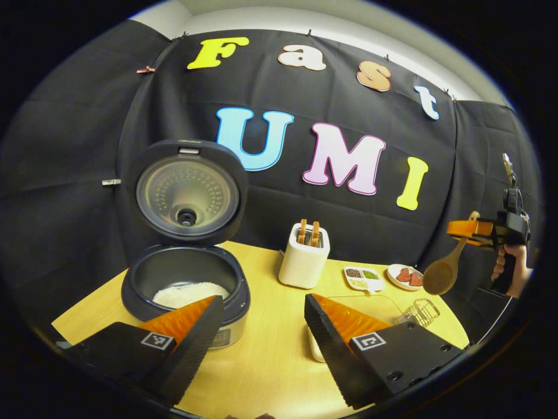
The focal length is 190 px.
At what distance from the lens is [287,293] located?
19.85 inches

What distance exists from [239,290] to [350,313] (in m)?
0.229

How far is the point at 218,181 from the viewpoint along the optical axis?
0.324 metres

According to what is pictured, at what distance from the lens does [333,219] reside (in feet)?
2.667

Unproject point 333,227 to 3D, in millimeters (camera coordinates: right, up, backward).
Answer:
(252, -93, -820)

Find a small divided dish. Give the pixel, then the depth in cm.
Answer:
(363, 278), 61.6 cm

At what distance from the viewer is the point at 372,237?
832mm

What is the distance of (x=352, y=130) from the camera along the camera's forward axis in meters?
0.711

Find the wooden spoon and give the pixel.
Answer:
(442, 273)

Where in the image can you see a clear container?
(372, 302)

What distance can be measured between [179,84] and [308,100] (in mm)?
644

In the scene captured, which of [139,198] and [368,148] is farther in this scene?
[368,148]

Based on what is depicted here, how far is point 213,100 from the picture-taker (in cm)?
67.7

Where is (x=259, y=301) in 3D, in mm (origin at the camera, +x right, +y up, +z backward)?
(-48, -281, -443)

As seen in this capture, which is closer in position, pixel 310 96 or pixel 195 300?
pixel 195 300

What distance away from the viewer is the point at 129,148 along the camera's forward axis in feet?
2.130

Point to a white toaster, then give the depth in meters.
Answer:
(304, 259), 0.502 meters

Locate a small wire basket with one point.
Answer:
(421, 311)

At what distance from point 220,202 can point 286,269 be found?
1.018 ft

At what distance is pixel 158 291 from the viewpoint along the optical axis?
0.305 m

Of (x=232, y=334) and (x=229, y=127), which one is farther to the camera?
(x=229, y=127)

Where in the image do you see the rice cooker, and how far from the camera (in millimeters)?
[183,285], 357 millimeters

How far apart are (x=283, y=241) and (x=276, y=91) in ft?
2.526
